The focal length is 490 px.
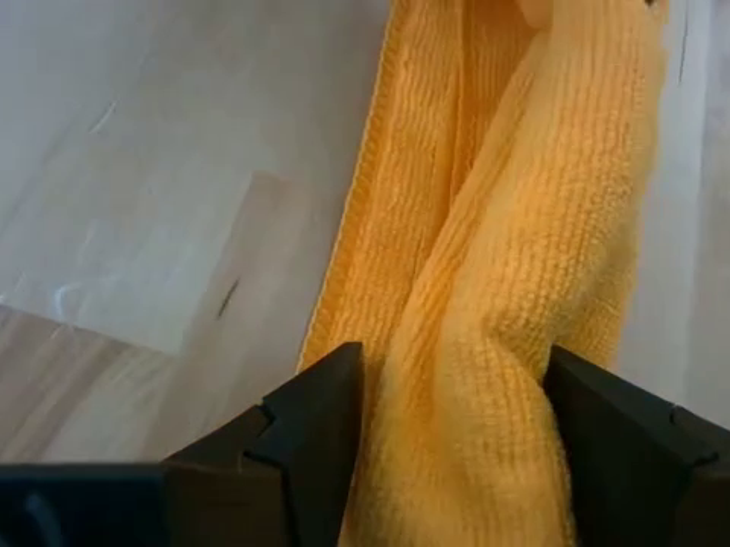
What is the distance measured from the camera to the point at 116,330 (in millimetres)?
108

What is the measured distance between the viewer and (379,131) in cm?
13.1

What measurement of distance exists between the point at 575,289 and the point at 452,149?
0.180 feet

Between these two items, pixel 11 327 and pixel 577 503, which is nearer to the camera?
pixel 577 503

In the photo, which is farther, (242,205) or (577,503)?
(242,205)

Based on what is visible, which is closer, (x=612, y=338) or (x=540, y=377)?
(x=540, y=377)

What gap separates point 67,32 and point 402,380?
0.113 meters

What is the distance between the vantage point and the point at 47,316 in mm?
106

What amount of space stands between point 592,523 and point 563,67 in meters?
0.093

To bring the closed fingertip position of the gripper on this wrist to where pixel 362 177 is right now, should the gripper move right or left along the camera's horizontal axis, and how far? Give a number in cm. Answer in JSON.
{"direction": "left", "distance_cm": 2.0}

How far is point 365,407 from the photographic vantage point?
106mm

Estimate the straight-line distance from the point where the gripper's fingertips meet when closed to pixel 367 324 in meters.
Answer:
0.022

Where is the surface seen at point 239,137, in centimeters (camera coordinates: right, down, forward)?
(-3.1, -3.4, 12.5)

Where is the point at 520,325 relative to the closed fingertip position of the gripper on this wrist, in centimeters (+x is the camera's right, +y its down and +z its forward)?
(1.1, -1.0, -1.6)

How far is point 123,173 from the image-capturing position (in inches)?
4.59

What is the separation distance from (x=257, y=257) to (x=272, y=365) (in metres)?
0.025

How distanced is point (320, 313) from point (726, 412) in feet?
0.402

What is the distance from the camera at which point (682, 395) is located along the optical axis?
0.133 meters

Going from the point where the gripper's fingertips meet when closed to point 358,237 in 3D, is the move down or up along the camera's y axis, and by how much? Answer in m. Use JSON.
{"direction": "up", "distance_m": 0.029}

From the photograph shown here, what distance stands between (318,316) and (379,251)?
0.071ft

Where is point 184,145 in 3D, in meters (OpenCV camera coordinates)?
(-0.043, -0.031, 0.121)

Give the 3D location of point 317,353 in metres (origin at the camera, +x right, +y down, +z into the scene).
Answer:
(-0.011, 0.018, 0.113)

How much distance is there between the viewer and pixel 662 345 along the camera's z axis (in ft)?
0.448

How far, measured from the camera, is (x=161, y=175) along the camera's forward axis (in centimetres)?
11.8

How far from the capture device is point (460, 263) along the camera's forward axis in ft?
0.358
